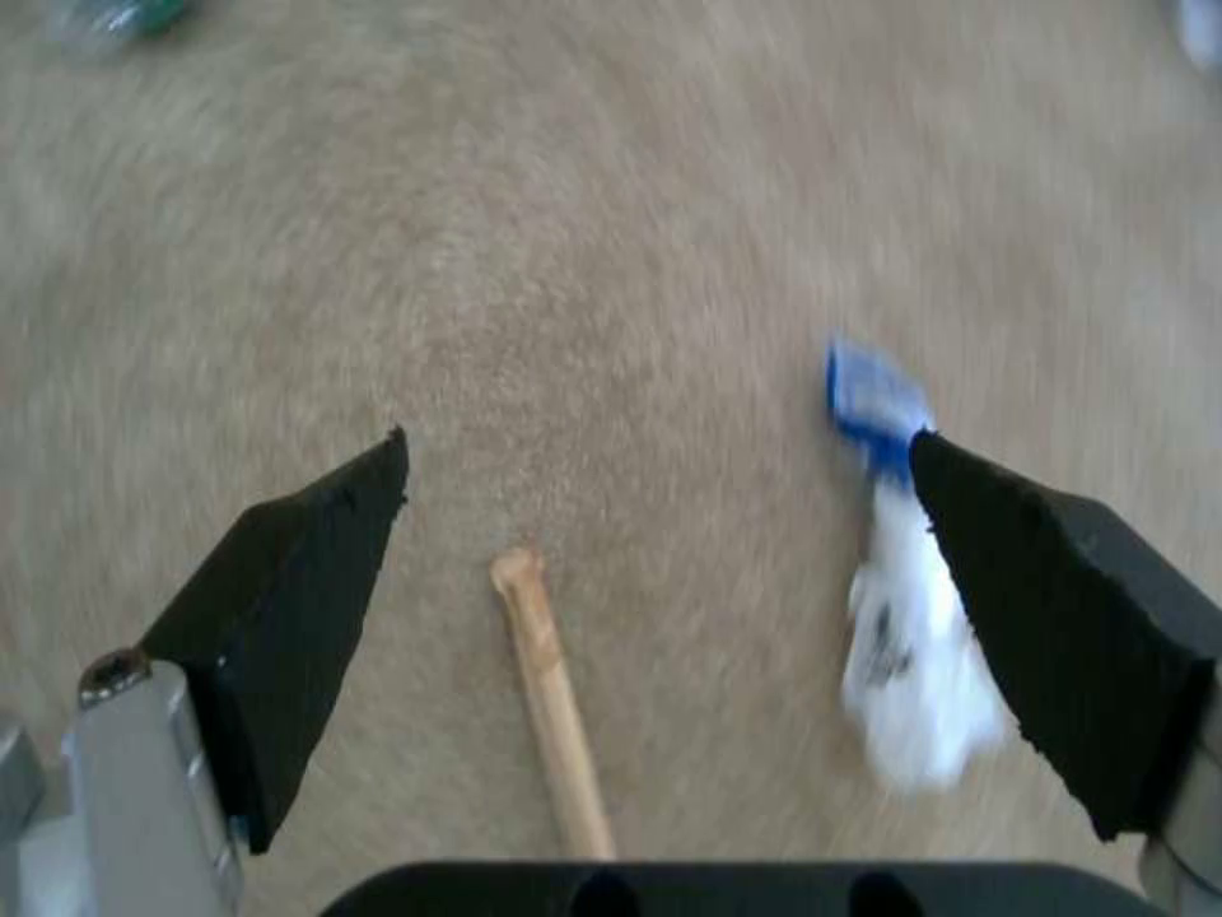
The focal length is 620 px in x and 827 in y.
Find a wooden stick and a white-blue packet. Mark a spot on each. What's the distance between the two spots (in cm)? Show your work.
Wooden stick: at (554, 699), depth ≈ 28.2 cm
White-blue packet: at (906, 637), depth ≈ 29.4 cm
Difference in the image plane ≈ 16.8 cm
Depth difference = 29.4 − 28.2 = 1.2 cm
Total distance = √(difference in the image plane² + depth difference²) = √(16.8² + 1.2²) = 16.8 cm
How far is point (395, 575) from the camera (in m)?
0.287
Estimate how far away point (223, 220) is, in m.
0.329
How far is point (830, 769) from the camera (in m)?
0.310
